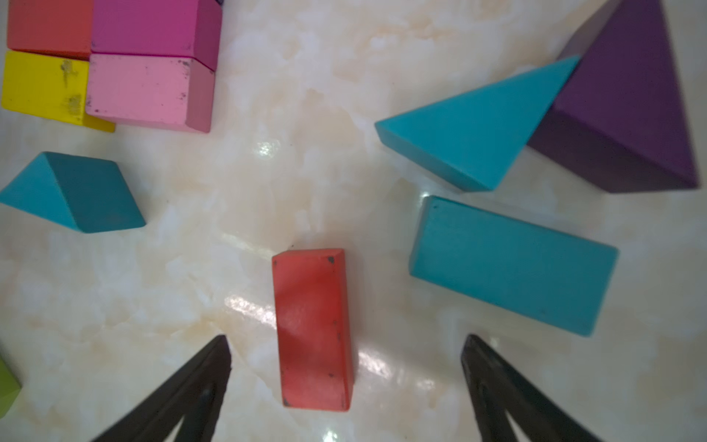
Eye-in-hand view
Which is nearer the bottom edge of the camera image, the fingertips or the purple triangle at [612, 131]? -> The fingertips
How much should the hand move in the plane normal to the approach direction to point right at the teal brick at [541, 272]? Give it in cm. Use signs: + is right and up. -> (6.7, 3.2)
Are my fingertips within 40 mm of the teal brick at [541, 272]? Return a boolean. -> False
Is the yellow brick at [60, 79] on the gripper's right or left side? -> left
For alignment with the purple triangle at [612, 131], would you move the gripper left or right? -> right
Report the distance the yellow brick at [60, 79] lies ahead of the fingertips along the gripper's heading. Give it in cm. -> 7.9
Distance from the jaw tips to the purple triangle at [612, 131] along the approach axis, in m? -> 0.009
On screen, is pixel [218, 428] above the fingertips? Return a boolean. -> False
